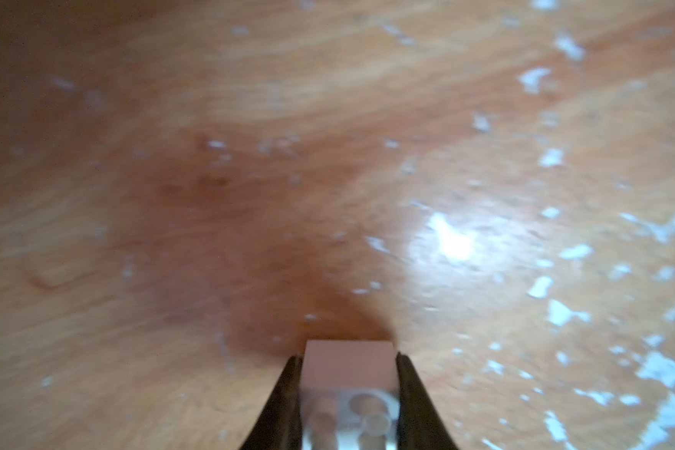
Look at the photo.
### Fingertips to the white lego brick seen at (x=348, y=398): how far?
1.7 centimeters

